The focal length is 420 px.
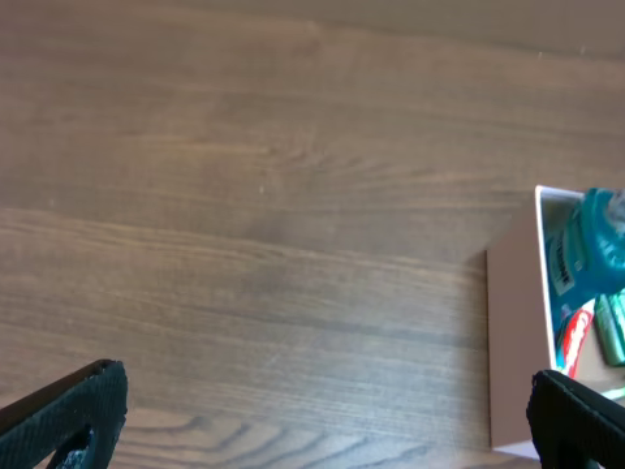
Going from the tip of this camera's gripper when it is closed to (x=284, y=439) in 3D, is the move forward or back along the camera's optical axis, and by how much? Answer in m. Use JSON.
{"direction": "forward", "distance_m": 0.227}

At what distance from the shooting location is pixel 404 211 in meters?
0.437

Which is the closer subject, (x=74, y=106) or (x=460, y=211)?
(x=460, y=211)

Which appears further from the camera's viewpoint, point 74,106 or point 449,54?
point 449,54

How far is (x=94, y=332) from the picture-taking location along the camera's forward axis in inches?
14.14

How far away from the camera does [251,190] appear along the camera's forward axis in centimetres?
44.2

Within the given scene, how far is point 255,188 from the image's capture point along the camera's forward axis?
44.4 centimetres

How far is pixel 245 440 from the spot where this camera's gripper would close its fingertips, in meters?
0.262

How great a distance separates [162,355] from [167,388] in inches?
1.11

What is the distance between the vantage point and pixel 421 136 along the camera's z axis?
0.495 metres

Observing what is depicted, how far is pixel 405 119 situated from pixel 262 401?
1.167 feet

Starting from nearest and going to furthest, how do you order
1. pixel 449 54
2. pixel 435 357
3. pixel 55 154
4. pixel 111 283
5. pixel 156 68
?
pixel 435 357 → pixel 111 283 → pixel 55 154 → pixel 156 68 → pixel 449 54

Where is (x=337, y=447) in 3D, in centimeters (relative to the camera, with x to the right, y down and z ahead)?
(1.9, 16.3, 32.1)

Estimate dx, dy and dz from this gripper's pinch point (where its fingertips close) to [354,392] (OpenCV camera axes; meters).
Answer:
(0.032, 0.095, 0.247)

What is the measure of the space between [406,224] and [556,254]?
0.145m

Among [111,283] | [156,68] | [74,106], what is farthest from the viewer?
[156,68]

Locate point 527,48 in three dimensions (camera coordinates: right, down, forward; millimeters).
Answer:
(307, -265, 590)

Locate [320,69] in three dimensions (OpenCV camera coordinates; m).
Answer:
(0.011, -0.213, 0.547)

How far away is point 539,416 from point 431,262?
325 mm

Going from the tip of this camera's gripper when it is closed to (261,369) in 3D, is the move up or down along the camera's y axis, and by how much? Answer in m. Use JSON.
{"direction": "down", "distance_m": 0.077}

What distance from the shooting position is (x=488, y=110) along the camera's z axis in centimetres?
52.2

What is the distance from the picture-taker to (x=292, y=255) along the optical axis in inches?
15.92

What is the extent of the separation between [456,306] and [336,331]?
0.114 m

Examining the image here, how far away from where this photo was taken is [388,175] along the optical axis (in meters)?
0.462

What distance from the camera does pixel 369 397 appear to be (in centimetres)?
34.0

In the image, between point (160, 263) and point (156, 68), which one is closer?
point (160, 263)

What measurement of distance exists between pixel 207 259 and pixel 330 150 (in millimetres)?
184
